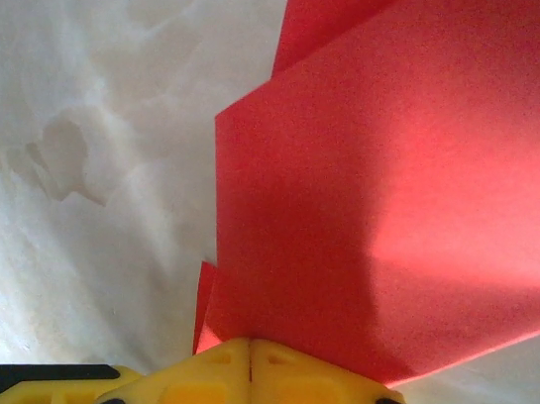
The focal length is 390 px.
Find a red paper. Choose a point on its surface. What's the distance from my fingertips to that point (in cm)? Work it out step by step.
Where the fingertips would meet: at (251, 358), depth ≈ 9.3 cm
Red paper: at (392, 171), depth ≈ 5.6 cm
Forward = object depth − fingertip depth = 5.6 − 9.3 = -3.7 cm
Right of the fingertips ≈ 2.0 cm
Down from the fingertips ≈ -4.1 cm
Total distance = √(forward² + right² + down²) = √((-3.7)² + 2.0² + (-4.1)²) = 5.9 cm
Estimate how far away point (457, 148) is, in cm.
5.0
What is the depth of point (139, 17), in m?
0.085
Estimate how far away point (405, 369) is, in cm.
6.5
